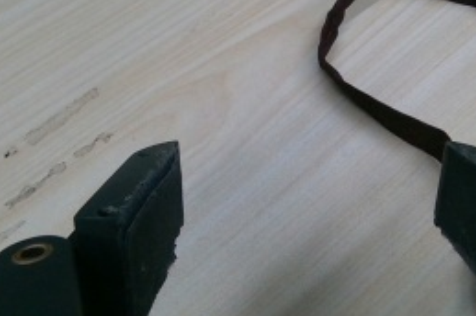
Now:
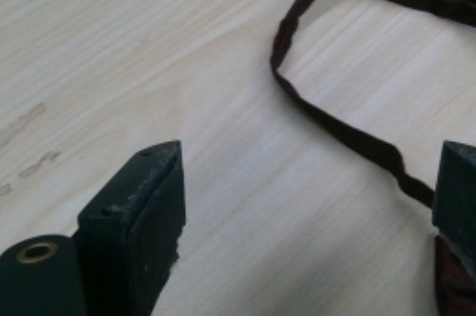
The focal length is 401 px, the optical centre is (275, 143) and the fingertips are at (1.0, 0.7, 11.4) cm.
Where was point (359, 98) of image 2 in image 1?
[405, 87]
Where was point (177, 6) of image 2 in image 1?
out of view
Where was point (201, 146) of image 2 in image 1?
[248, 130]
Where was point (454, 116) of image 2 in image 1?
out of view
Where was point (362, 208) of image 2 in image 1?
[409, 192]
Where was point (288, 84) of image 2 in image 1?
[335, 71]
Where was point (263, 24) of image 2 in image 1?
[310, 16]
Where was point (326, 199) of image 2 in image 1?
[372, 183]
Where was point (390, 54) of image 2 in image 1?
[435, 45]
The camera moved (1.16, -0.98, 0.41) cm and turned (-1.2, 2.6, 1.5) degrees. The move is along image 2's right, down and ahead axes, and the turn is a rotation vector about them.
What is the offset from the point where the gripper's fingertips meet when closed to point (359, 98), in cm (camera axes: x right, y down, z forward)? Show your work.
Match in image 1: (405, 87)
Lens distortion: small
Without the rotation = (405, 87) rotated by (1.2, -2.6, -1.5) degrees = (384, 76)
Parallax in x = 384 - 359 = 25 px
Pixels from centre = 384 - 275 = 109 px
Depth = (focal length * move right - pixels from centre * move ahead) / parallax = (401 * 1.16 - 109 * 0.41) / 25 = (465.16 - 44.69) / 25 = 420.47 / 25 = 16.8 cm
Right of the camera = (x - centre x) * depth / focal length = (359 - 275) * 16.8 / 401 = 3.5 cm
Down from the camera = (y - centre y) * depth / focal length = (98 - 143) * 16.8 / 401 = -1.9 cm
From the fingertips = (right, down, depth) - fingertips = (3.5, -1.9, 16.8) - (1.0, 0.7, 11.4) = (2.5, -2.6, 5.4) cm
If I closed now, would that point be between the fingertips? no
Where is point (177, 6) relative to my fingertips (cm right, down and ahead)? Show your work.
Match in image 1: out of view, so can't triangulate
Depth: about 19.8 cm
Right of the camera = (x - centre x) * depth / focal length = (177 - 275) * 19.8 / 401 = -4.8 cm
Down from the camera = (y - centre y) * depth / focal length = (6 - 143) * 19.8 / 401 = -6.8 cm
From the fingertips = (right, down, depth) - fingertips = (-4.8, -6.8, 19.8) - (1.0, 0.7, 11.4) = (-5.8, -7.5, 8.4) cm
If I closed now, would that point be between the fingertips? no
